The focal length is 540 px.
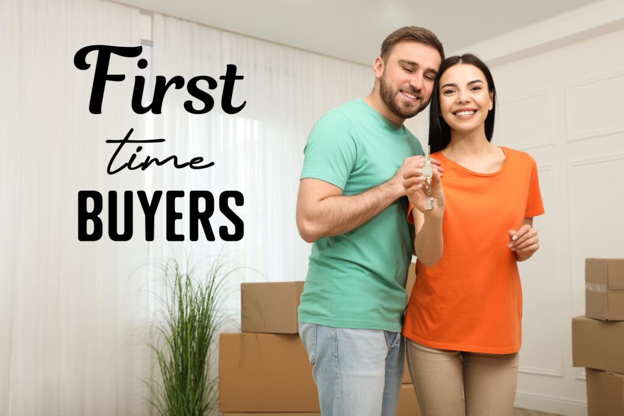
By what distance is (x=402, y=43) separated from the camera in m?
1.47

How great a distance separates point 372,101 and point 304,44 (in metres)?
3.03

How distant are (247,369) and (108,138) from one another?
68.4 inches

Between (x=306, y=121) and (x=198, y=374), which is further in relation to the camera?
(x=306, y=121)

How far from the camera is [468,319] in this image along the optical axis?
1.30 meters

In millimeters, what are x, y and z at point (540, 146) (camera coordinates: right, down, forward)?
(1725, -462, 4082)

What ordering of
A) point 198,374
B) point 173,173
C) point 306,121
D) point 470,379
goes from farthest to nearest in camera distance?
1. point 306,121
2. point 173,173
3. point 198,374
4. point 470,379

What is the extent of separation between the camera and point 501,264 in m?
1.33

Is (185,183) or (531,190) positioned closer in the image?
(531,190)

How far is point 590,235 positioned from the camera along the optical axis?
3.77 meters

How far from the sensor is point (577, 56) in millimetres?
3889

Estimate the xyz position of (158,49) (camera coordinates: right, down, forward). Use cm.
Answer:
(-106, -109, 373)

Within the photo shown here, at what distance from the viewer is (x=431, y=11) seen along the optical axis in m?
3.78

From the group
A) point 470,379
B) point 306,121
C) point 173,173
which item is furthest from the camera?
point 306,121

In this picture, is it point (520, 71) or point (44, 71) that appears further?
point (520, 71)

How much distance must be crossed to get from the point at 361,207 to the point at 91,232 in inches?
102

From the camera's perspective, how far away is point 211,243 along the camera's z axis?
383 centimetres

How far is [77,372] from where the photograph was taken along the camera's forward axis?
3.27m

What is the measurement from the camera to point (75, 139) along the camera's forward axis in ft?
11.1

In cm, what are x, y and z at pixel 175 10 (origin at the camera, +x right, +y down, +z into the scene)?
(-93, -135, 371)

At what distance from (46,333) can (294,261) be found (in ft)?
5.91

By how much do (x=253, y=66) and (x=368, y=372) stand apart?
3305 millimetres

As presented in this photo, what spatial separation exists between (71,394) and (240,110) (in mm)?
2211
